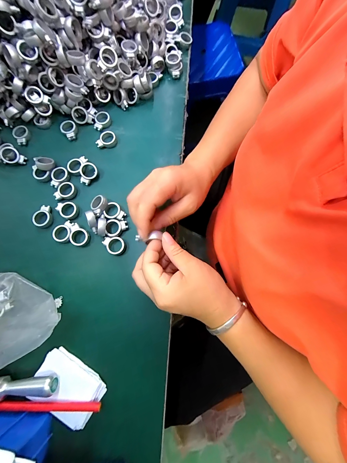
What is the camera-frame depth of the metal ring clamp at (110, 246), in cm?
29.3
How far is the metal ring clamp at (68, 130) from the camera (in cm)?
34.3
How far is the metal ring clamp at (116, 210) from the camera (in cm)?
30.4
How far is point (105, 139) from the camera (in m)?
0.332
